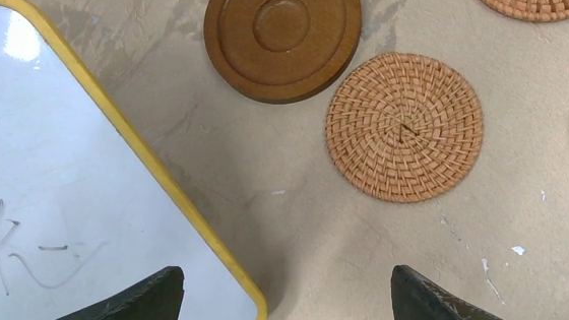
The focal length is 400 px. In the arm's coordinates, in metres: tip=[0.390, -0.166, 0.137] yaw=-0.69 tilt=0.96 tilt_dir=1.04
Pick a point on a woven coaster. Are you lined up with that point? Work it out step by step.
Woven coaster: at (405, 122)
Spot straight below the gripper: (331, 265)
Error right in the picture ≈ 0.050 m
Error up in the picture ≈ 0.092 m
Picture right, in the arm's axes = (cos(yaw), sin(yaw)) = (cos(-0.69), sin(-0.69)) = (0.771, -0.637)
Picture up, in the arm's axes = (-sin(yaw), cos(yaw)) = (0.637, 0.771)
Move = error right × picture right + error up × picture up = 0.050 × (0.771, -0.637) + 0.092 × (0.637, 0.771) = (0.097, 0.039) m
Target = tip + move = (0.390, -0.166) + (0.097, 0.039) = (0.487, -0.127) m
Distance to move = √(0.097² + 0.039²) = 0.105 m
Lined up (within 0.02 m)? 0.105 ≥ 0.02, so no
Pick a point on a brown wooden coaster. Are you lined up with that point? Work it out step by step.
Brown wooden coaster: at (283, 20)
Spot straight below the gripper: (331, 265)
Error right in the picture ≈ -0.030 m
Error up in the picture ≈ 0.168 m
Picture right, in the arm's axes = (cos(yaw), sin(yaw)) = (cos(-0.69), sin(-0.69)) = (0.771, -0.637)
Picture up, in the arm's axes = (-sin(yaw), cos(yaw)) = (0.637, 0.771)
Move = error right × picture right + error up × picture up = -0.030 × (0.771, -0.637) + 0.168 × (0.637, 0.771) = (0.084, 0.149) m
Target = tip + move = (0.390, -0.166) + (0.084, 0.149) = (0.474, -0.017) m
Distance to move = √(0.084² + 0.149²) = 0.171 m
Lined up (within 0.02 m)? 0.171 ≥ 0.02, so no
